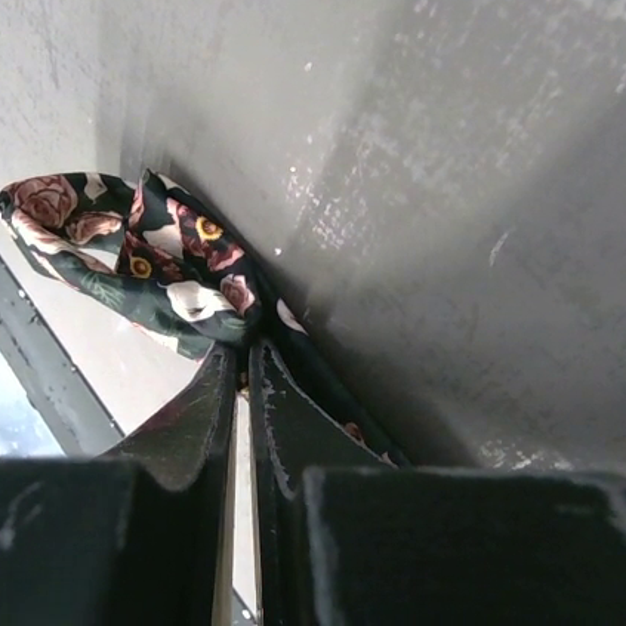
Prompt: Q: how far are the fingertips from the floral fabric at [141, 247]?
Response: Roughly 0.039 meters.

